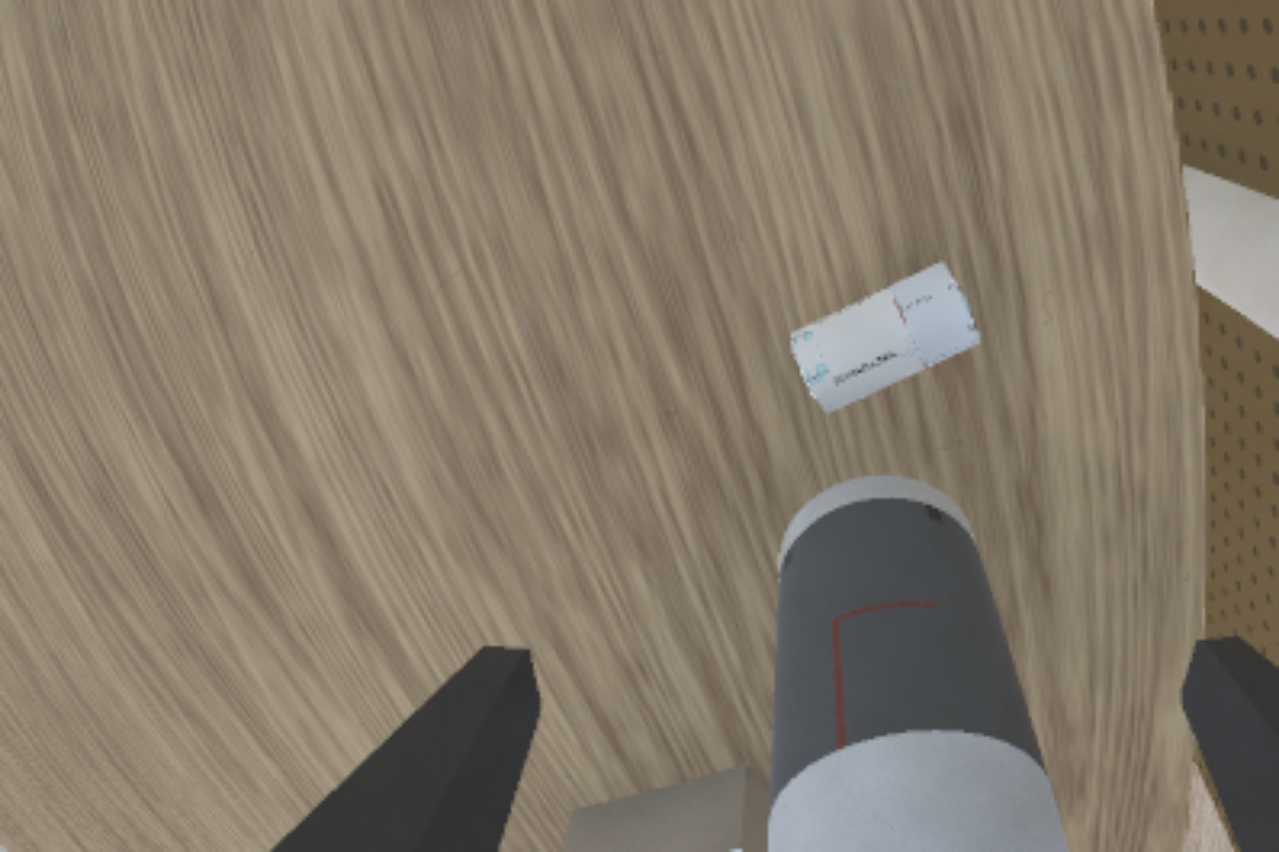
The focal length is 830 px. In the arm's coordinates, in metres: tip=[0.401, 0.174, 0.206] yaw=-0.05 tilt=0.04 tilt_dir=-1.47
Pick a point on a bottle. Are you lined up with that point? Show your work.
Bottle: at (907, 805)
Going straight down, the gripper lands at: (837, 369)
Gap right in the picture: about 0.010 m
Gap up in the picture: about -0.049 m
Picture right, in the arm's axes = (cos(yaw), sin(yaw)) = (cos(-0.05), sin(-0.05)) = (0.999, -0.050)
Picture up, in the arm's axes = (-sin(yaw), cos(yaw)) = (0.050, 0.999)
Move = gap right * picture right + gap up * picture up = 0.010 * (0.999, -0.050) + (-0.049) * (0.050, 0.999) = (0.008, -0.049) m
New position = tip + move = (0.401, 0.174) + (0.008, -0.049) = (0.409, 0.125) m
Distance to move = sqrt(0.008^2 + (-0.049)^2) = 0.050 m
Lined up (within 0.02 m)? 0.050 >= 0.02, so no
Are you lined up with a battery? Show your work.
Battery: at (885, 339)
Going straight down, the gripper lands at: (837, 369)
Gap right in the picture: about 0.013 m
Gap up in the picture: about 0.009 m
Picture right, in the arm's axes = (cos(yaw), sin(yaw)) = (cos(-0.05), sin(-0.05)) = (0.999, -0.050)
Picture up, in the arm's axes = (-sin(yaw), cos(yaw)) = (0.050, 0.999)
Move = gap right * picture right + gap up * picture up = 0.013 * (0.999, -0.050) + 0.009 * (0.050, 0.999) = (0.013, 0.008) m
New position = tip + move = (0.401, 0.174) + (0.013, 0.008) = (0.414, 0.182) m
Distance to move = sqrt(0.013^2 + 0.008^2) = 0.015 m
Lined up (within 0.02 m)? 0.015 < 0.02, so yes
